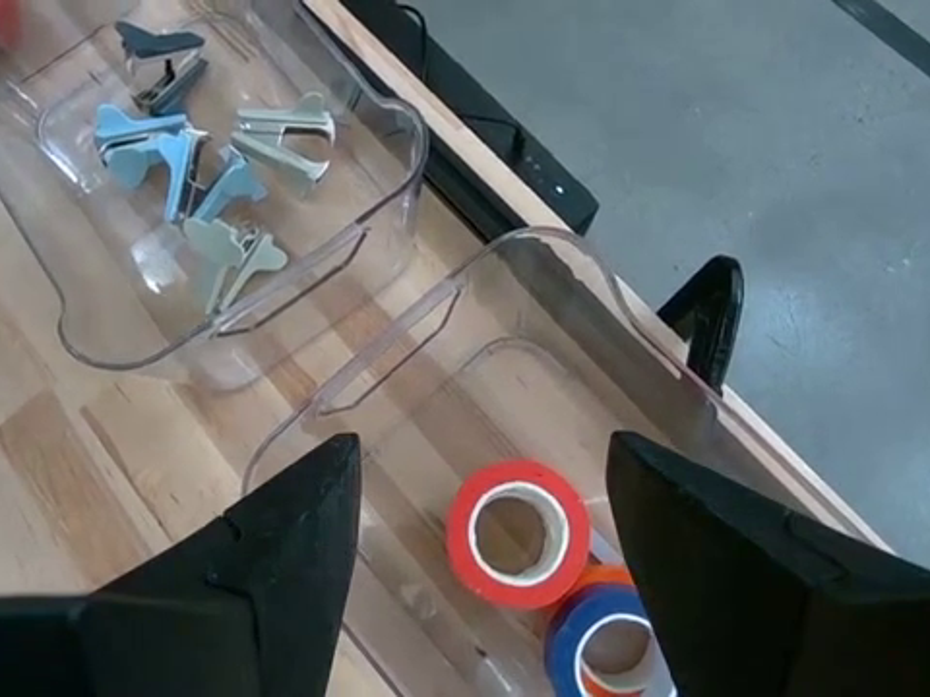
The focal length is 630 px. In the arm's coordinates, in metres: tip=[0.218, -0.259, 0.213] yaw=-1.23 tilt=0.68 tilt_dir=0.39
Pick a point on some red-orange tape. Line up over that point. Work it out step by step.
Red-orange tape: at (518, 533)
Where the gripper would land: (472, 515)
Gap right in the picture ≈ 0.024 m
Gap up in the picture ≈ -0.005 m
Picture right, in the arm's axes = (cos(yaw), sin(yaw)) = (cos(-1.23), sin(-1.23)) = (0.334, -0.942)
Picture up, in the arm's axes = (-sin(yaw), cos(yaw)) = (0.942, 0.334)
Move = gap right · picture right + gap up · picture up = 0.024 · (0.334, -0.942) + (-0.005) · (0.942, 0.334) = (0.003, -0.024) m
New position = tip + move = (0.218, -0.259) + (0.003, -0.024) = (0.221, -0.283) m
Distance to move = √(0.003² + (-0.024)²) = 0.024 m
Already lined up (within 0.02 m)? 0.024 ≥ 0.02, so no
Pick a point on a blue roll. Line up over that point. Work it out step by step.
Blue roll: at (613, 655)
Where the gripper would land: (472, 515)
Gap right in the picture ≈ 0.065 m
Gap up in the picture ≈ -0.059 m
Picture right, in the arm's axes = (cos(yaw), sin(yaw)) = (cos(-1.23), sin(-1.23)) = (0.334, -0.942)
Picture up, in the arm's axes = (-sin(yaw), cos(yaw)) = (0.942, 0.334)
Move = gap right · picture right + gap up · picture up = 0.065 · (0.334, -0.942) + (-0.059) · (0.942, 0.334) = (-0.034, -0.081) m
New position = tip + move = (0.218, -0.259) + (-0.034, -0.081) = (0.184, -0.340) m
Distance to move = √((-0.034)² + (-0.081)²) = 0.088 m
Already lined up (within 0.02 m)? 0.088 ≥ 0.02, so no
